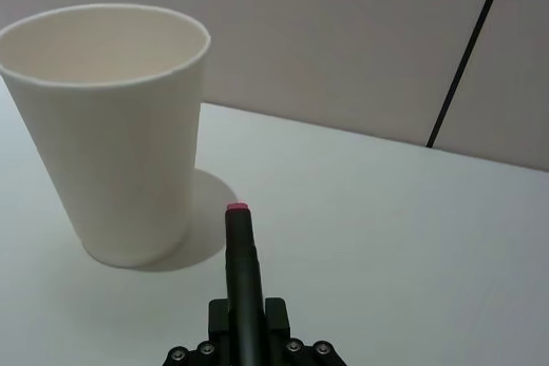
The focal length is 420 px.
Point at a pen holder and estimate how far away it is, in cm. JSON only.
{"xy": [108, 146], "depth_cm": 17.8}
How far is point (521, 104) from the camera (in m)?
0.301
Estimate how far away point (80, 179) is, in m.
0.196
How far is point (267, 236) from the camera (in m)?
0.276
